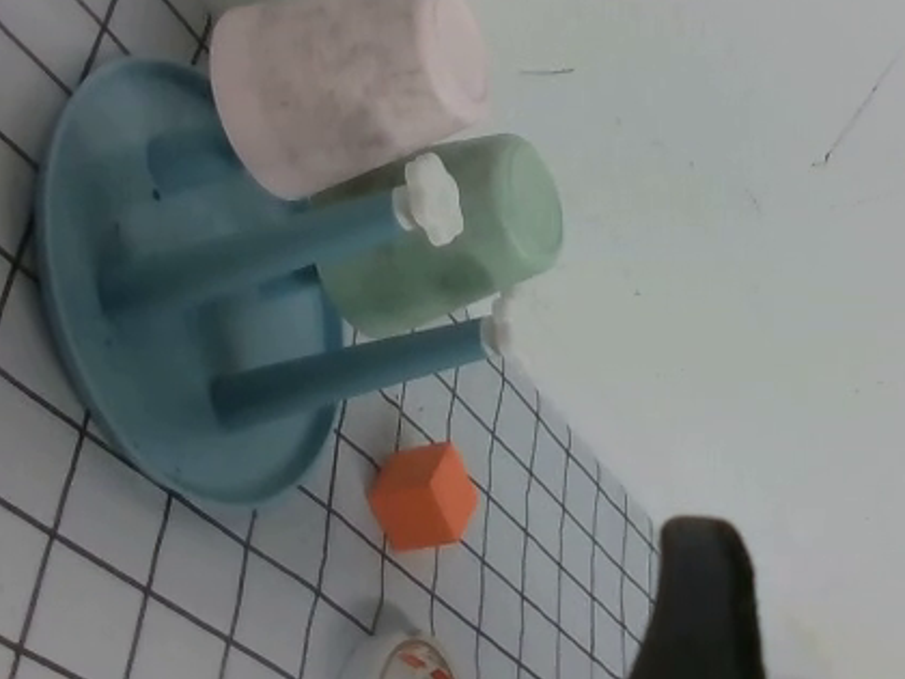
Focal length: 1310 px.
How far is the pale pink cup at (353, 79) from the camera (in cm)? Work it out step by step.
Real span ≈ 10.3 cm
Endpoints: (220, 115), (483, 45)
Span in the image = √((483 − 220)² + (115 − 45)²) = 272 px
Depth = focal length × real span ÷ span in the image = 1310 × 10.3 ÷ 272 = 49.6 cm
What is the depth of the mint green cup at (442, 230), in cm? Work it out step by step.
Real span ≈ 10.4 cm
Endpoints: (321, 282), (553, 183)
Span in the image = √((553 − 321)² + (282 − 183)²) = 252 px
Depth = focal length × real span ÷ span in the image = 1310 × 10.4 ÷ 252 = 54.1 cm
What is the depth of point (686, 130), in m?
0.68
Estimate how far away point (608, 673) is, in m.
0.87
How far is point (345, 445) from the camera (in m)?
0.63
